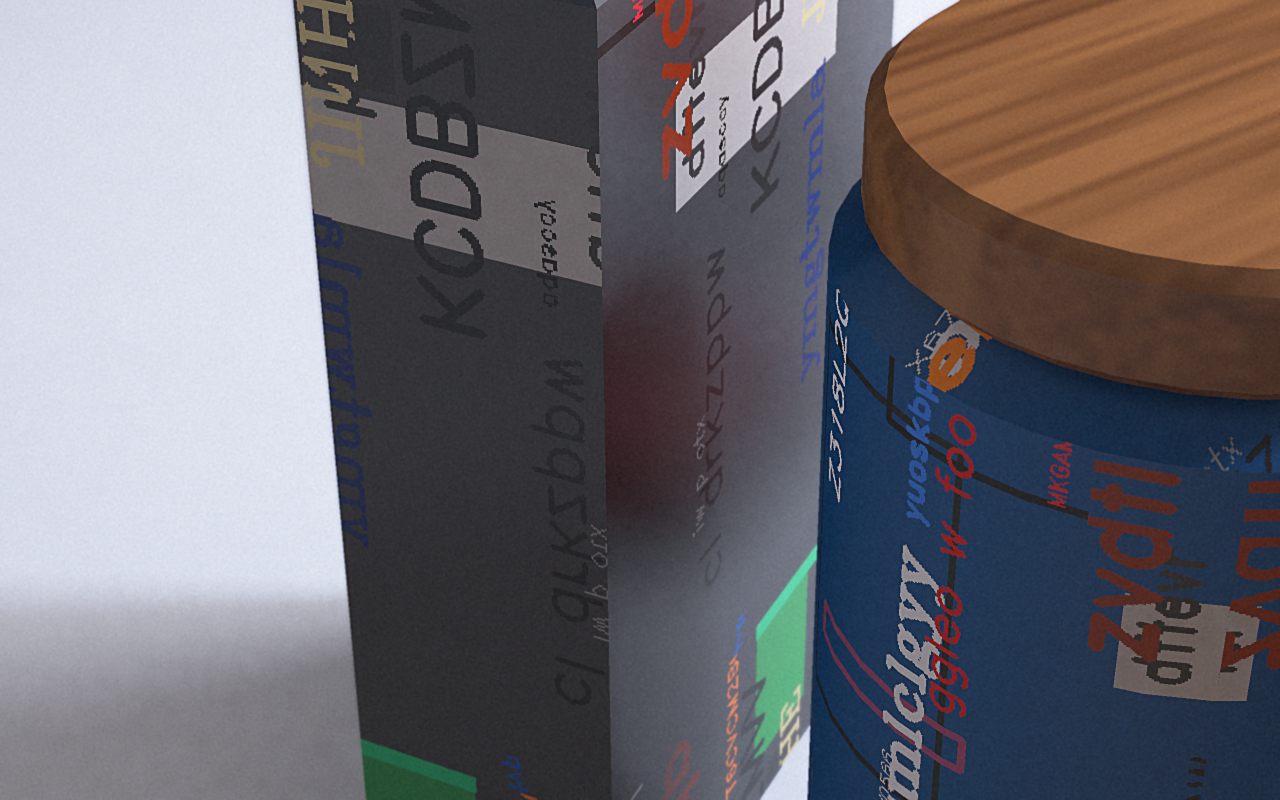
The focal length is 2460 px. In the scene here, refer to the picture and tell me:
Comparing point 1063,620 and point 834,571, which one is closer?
point 1063,620

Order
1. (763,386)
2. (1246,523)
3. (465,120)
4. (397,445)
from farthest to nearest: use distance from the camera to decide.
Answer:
(763,386)
(397,445)
(465,120)
(1246,523)

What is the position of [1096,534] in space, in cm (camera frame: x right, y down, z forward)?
(4.6, 1.4, 25.1)

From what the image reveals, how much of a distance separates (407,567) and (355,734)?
0.089m

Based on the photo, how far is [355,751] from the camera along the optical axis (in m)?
0.406

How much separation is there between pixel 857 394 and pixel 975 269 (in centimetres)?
2.7

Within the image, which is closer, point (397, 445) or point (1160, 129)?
point (1160, 129)

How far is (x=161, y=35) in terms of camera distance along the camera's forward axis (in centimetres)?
64.0

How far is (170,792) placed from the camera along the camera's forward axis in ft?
1.304

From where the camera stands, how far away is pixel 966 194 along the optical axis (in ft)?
0.818

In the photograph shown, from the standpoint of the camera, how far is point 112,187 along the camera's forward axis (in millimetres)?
570

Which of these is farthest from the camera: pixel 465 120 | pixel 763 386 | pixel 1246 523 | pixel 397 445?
pixel 763 386

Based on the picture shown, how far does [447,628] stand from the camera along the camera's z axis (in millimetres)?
331

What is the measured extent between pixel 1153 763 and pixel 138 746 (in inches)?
7.84

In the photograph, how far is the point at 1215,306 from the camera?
237 mm

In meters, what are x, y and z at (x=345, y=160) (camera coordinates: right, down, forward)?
(-0.036, -0.029, 0.297)

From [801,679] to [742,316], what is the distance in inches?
3.41

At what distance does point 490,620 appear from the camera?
32.6cm

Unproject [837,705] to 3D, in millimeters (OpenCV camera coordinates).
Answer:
(24, 37, 297)

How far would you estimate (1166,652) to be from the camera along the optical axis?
256mm

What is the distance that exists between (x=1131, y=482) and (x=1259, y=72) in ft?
0.180

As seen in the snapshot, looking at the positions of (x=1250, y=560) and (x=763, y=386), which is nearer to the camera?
(x=1250, y=560)

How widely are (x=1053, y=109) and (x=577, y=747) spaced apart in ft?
0.377
